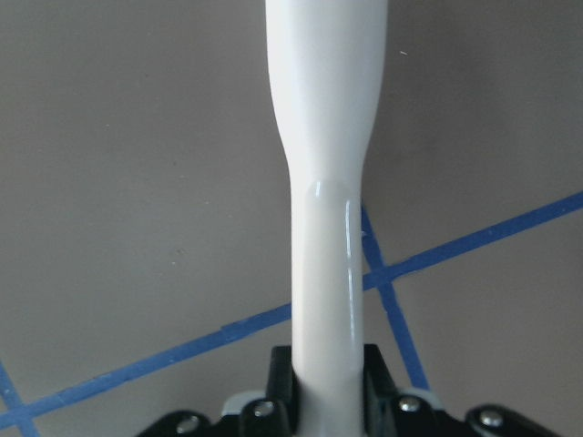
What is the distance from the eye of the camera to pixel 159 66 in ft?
0.748

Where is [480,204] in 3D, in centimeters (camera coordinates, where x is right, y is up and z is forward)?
(10.8, 0.7, 24.7)

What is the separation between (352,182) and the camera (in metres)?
0.148

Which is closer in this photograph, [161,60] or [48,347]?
[161,60]

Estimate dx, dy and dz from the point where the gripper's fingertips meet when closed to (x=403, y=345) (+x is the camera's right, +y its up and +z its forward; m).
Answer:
(0.054, -0.019, 0.097)

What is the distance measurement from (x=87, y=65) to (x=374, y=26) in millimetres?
158

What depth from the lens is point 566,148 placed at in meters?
0.245

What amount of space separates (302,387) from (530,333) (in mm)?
189

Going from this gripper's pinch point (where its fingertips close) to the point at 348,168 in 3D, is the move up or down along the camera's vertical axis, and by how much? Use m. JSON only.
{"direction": "up", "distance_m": 0.076}

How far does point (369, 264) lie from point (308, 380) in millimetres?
123

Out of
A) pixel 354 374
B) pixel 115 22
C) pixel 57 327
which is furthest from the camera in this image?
pixel 57 327

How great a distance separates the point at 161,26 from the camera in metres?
0.225

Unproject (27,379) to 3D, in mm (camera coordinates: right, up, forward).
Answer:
(-162, -99, 252)

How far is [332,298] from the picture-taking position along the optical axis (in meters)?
0.138

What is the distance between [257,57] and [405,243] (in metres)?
0.135

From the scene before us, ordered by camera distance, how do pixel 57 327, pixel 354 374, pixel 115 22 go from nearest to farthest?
pixel 354 374 → pixel 115 22 → pixel 57 327

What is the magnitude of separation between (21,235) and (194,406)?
0.469 feet

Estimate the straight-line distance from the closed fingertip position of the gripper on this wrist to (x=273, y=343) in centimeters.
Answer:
9.9

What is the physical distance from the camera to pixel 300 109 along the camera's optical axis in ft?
0.498

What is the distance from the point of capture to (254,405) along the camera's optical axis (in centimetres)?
11.3

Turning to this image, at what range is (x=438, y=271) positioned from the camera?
25.2 centimetres

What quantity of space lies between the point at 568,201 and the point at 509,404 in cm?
13.2

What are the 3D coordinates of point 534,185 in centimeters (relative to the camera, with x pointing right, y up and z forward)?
(14.0, 1.8, 24.7)

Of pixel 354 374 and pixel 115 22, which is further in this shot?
pixel 115 22

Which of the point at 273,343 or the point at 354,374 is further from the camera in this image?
the point at 273,343

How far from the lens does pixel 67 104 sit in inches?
9.01

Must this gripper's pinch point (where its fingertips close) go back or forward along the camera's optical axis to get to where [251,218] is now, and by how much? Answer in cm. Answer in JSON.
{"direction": "forward", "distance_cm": 8.3}
